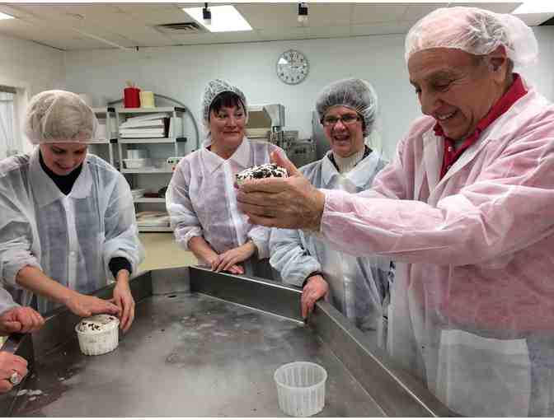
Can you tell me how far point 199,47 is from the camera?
5629 millimetres

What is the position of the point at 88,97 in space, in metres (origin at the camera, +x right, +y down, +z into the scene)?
(-2.43, -1.45, 5.59)

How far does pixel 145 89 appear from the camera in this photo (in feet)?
19.1

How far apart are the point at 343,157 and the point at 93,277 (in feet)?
3.69

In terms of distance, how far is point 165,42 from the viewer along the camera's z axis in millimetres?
5441

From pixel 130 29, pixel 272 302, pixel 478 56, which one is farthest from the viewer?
pixel 130 29

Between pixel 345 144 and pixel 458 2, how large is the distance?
3.09 meters

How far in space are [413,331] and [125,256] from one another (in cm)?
110

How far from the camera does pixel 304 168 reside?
190 cm

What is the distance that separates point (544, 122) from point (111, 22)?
463cm

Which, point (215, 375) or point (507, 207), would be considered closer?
point (507, 207)

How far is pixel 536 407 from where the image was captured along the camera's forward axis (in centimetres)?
96

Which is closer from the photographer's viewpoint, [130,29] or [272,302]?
[272,302]

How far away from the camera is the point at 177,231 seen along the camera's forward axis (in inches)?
80.4

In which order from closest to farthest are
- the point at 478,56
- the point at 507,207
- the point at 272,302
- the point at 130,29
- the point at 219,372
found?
the point at 507,207 < the point at 478,56 < the point at 219,372 < the point at 272,302 < the point at 130,29

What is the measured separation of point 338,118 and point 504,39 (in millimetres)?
836

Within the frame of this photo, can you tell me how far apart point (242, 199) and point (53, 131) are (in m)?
1.02

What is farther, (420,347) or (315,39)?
(315,39)

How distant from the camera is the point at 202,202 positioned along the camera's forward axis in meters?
2.03

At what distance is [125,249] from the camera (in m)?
1.72

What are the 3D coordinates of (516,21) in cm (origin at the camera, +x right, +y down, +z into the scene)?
(58, -46, 105)

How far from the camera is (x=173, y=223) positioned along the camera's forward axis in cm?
207

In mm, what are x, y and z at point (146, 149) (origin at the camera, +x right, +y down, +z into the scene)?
(-1757, -815, 5816)
